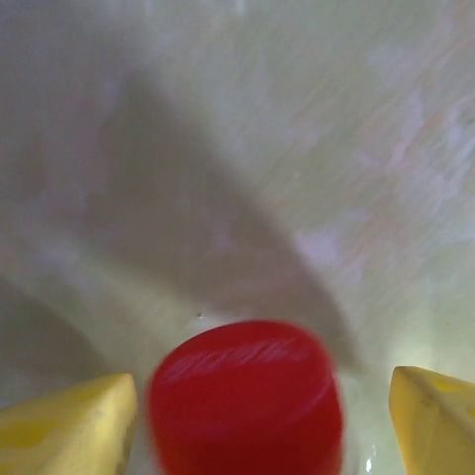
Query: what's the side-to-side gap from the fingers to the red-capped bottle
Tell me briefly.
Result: Looks like 4 mm to the left.
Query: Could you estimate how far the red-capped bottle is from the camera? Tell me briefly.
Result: Looks like 84 mm.
